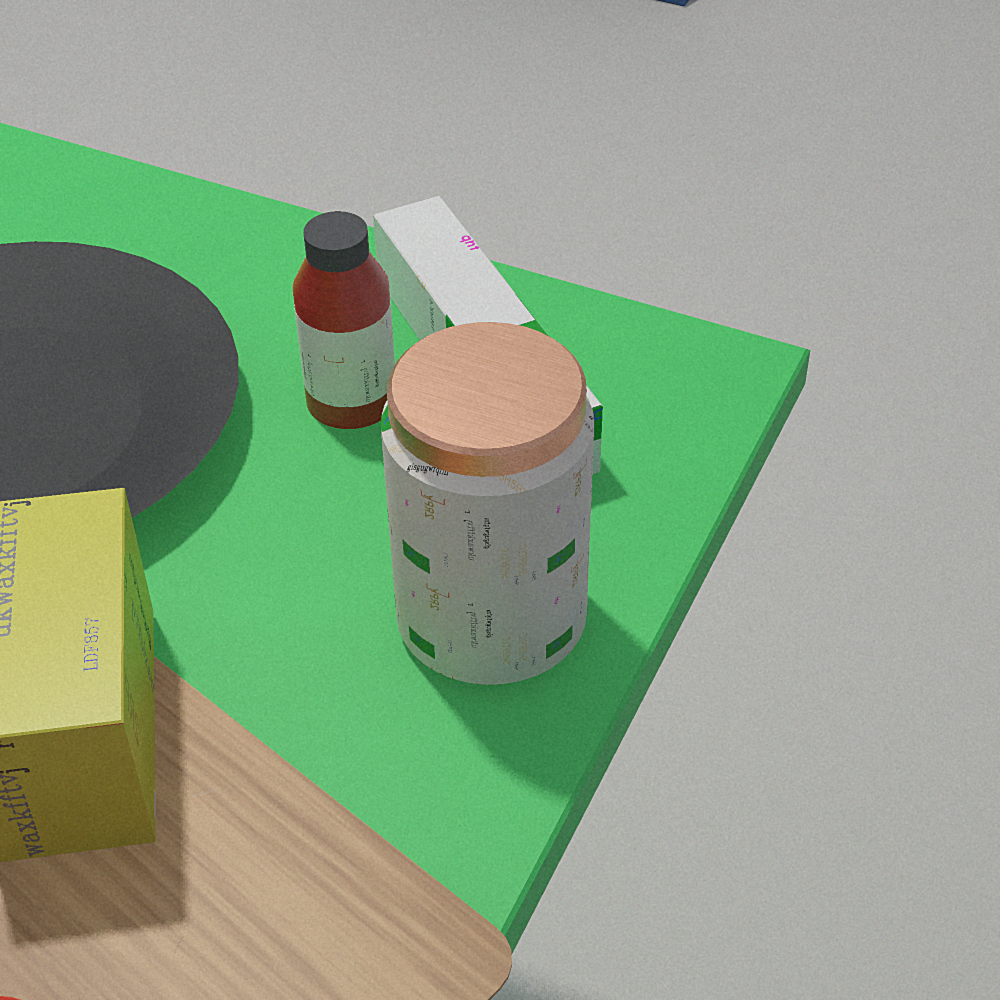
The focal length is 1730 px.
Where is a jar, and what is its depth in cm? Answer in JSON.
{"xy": [489, 500], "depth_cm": 66.3}
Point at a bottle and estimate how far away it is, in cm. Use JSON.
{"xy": [343, 323], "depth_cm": 81.7}
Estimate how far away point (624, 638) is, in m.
0.769
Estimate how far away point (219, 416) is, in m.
0.839
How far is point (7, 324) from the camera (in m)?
0.915
